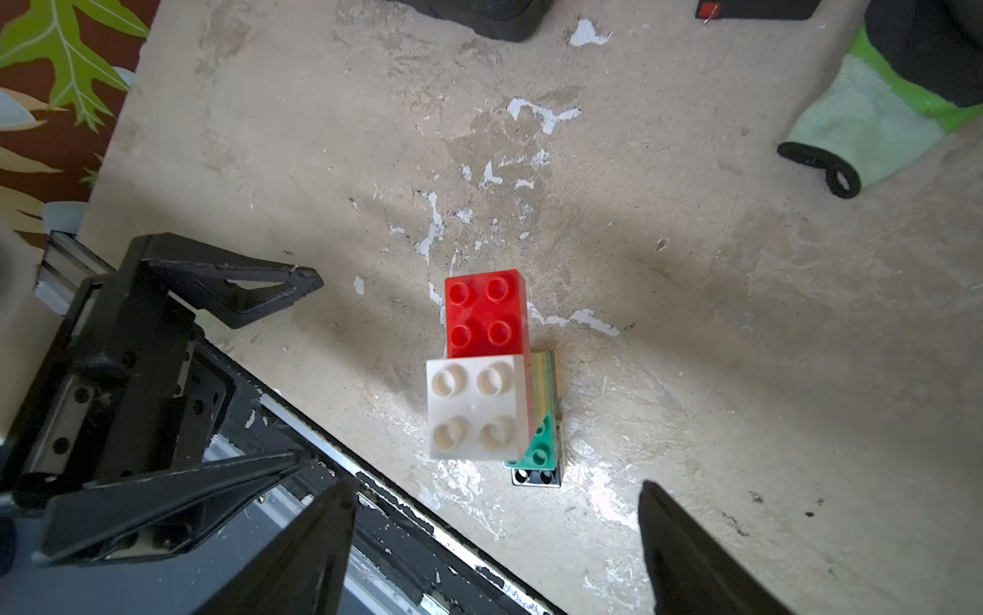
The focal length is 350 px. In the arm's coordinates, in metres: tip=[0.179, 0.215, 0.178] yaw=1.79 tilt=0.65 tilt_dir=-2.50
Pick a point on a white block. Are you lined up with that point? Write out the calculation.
White block: at (487, 367)
Where the gripper would land if lowered vertically: (549, 423)
Error right in the picture ≈ -0.007 m
Error up in the picture ≈ 0.034 m
Picture right, in the arm's axes = (cos(yaw), sin(yaw)) = (cos(1.79), sin(1.79)) = (-0.217, 0.976)
Picture up, in the arm's axes = (-sin(yaw), cos(yaw)) = (-0.976, -0.217)
Move = error right · picture right + error up · picture up = -0.007 · (-0.217, 0.976) + 0.034 · (-0.976, -0.217) = (-0.032, -0.014) m
New position = tip + move = (0.179, 0.215) + (-0.032, -0.014) = (0.147, 0.201) m
Distance to move = √((-0.032)² + (-0.014)²) = 0.035 m
Lined up (within 0.02 m)? 0.035 ≥ 0.02, so no
